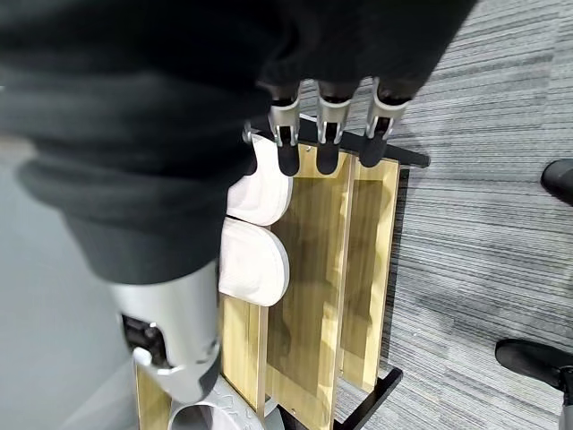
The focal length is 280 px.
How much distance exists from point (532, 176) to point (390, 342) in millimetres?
468

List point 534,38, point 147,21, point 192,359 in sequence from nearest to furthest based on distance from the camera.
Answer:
point 147,21
point 192,359
point 534,38

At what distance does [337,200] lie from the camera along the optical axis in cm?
45.3

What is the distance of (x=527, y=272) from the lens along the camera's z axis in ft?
1.716

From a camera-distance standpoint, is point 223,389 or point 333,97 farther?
point 223,389

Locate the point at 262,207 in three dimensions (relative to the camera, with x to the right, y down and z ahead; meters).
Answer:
(-0.012, -0.022, 0.295)

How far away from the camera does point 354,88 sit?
10.6 centimetres

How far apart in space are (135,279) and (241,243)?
0.872 feet

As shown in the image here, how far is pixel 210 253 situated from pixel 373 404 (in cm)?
68.0

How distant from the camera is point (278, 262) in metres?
0.296

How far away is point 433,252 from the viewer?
0.629 metres

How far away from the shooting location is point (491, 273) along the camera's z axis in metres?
0.562

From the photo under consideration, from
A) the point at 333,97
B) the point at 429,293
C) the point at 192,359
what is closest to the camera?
the point at 192,359

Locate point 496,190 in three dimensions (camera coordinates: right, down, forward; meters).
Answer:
(0.428, -0.074, 0.543)

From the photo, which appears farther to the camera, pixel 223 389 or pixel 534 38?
pixel 534 38

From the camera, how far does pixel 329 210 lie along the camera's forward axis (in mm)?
464

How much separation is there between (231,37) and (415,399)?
0.855 metres

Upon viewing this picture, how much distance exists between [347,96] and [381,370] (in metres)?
0.801

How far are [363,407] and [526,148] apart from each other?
0.589 meters

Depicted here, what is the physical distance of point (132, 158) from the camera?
53mm

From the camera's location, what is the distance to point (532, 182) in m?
0.505

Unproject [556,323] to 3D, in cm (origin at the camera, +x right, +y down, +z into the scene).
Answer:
(50.7, 17.1, 49.9)

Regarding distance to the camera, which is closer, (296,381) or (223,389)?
(223,389)
